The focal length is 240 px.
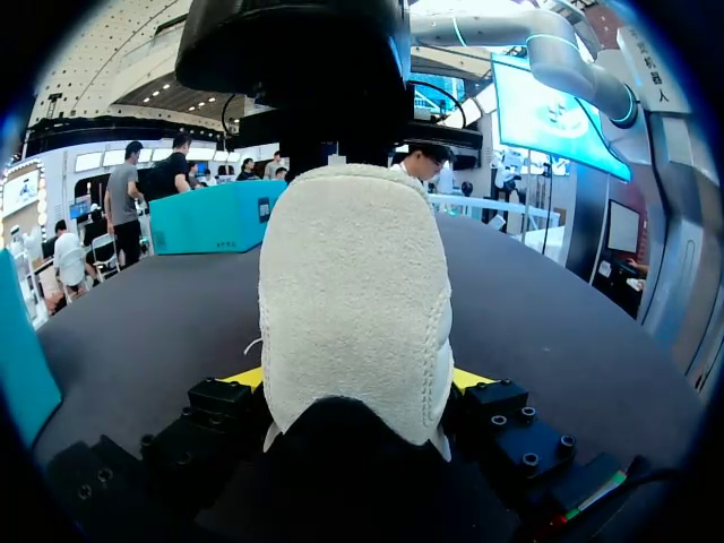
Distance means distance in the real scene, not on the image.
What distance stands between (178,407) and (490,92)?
568.0 centimetres

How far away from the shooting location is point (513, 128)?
0.969m

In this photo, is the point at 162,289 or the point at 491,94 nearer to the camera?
the point at 162,289

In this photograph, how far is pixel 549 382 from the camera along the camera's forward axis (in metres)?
0.123

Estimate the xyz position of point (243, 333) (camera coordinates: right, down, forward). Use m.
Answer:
(-0.103, 0.050, 0.191)

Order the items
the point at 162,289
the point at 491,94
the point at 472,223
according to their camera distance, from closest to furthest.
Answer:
the point at 162,289, the point at 472,223, the point at 491,94

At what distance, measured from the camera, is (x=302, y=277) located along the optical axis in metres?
0.063

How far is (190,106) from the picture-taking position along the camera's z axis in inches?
165.51

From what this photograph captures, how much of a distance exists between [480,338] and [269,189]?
0.525 m

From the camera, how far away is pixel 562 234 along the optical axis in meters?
1.456

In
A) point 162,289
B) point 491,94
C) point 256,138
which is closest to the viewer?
point 256,138

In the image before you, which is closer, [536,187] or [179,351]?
[179,351]

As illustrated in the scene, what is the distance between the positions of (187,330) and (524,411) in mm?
256

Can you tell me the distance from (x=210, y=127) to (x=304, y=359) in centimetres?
843.8

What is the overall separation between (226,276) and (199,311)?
0.103 m

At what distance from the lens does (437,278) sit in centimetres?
6.2

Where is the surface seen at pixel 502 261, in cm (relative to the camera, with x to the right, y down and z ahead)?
(26.0, -2.8, 37.9)

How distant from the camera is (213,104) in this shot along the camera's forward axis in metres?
4.602

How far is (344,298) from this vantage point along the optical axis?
61 millimetres

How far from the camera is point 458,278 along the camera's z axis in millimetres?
307

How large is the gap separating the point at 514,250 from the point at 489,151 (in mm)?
5242

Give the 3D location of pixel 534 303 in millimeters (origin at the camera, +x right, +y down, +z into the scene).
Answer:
(212, 32, 234)

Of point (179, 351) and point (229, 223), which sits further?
point (229, 223)
